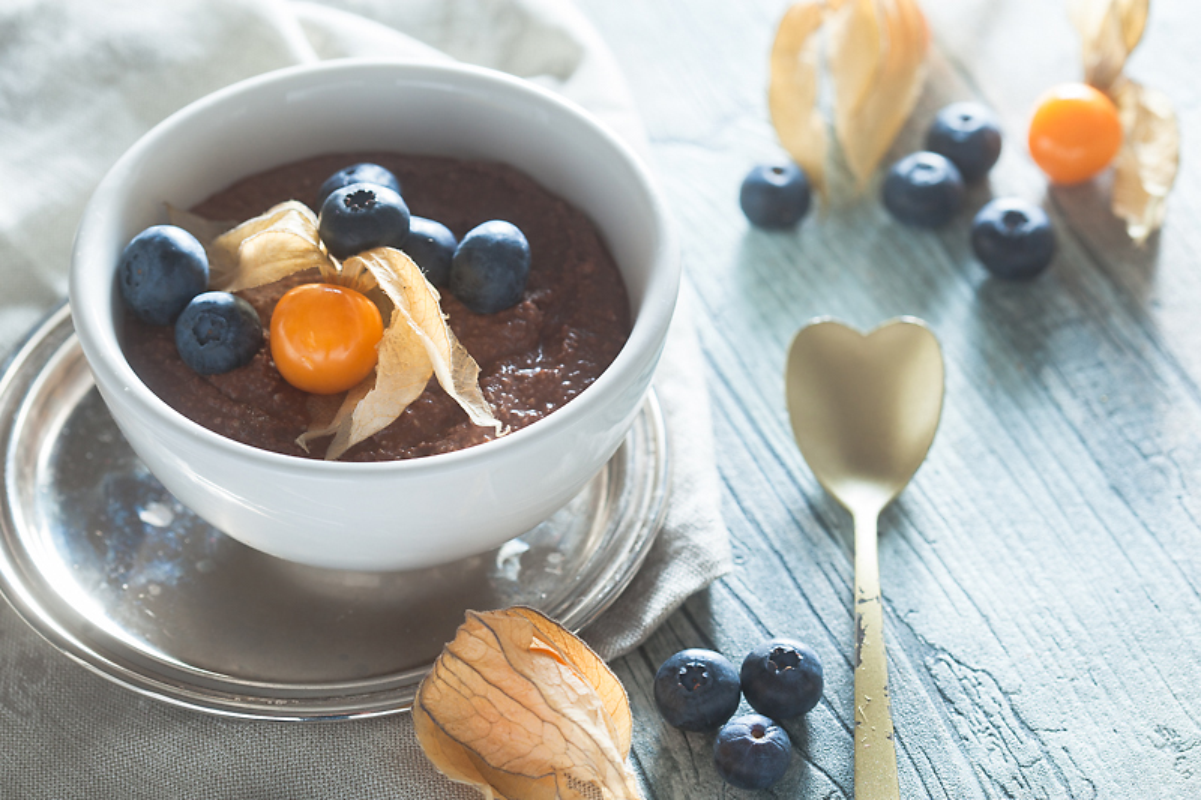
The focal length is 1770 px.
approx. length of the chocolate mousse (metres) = 0.088
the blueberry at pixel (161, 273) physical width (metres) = 0.016
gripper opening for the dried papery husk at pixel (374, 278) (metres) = 0.037
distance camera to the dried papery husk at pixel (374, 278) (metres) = 0.314
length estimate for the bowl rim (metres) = 0.105
